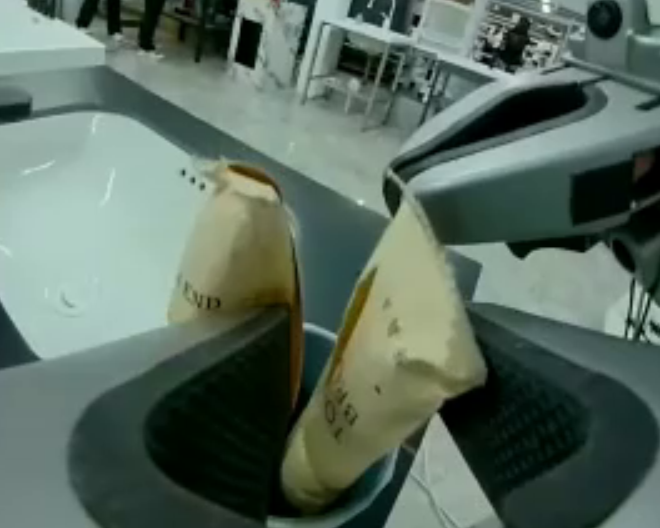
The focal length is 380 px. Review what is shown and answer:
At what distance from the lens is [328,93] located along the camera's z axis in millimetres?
3563

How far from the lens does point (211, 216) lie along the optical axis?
0.302ft

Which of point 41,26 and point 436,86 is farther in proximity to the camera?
point 436,86

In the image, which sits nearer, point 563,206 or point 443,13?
point 563,206

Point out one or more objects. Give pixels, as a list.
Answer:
- cup [351, 499]

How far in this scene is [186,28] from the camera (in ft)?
12.570

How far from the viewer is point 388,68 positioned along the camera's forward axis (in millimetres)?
3126

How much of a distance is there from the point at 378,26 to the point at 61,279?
11.401 feet

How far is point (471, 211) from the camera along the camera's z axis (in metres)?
0.113

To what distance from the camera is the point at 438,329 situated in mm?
79

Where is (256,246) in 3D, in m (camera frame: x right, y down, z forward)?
(-0.018, -0.004, 0.095)

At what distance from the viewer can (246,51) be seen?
3.264 metres

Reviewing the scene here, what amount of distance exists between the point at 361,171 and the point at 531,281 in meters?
1.302

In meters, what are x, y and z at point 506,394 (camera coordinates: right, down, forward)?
(0.036, 0.029, 0.078)

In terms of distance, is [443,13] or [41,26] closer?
[41,26]

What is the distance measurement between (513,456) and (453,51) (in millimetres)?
3471

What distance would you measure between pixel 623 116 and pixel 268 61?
3659 mm

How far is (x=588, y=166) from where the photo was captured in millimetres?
96
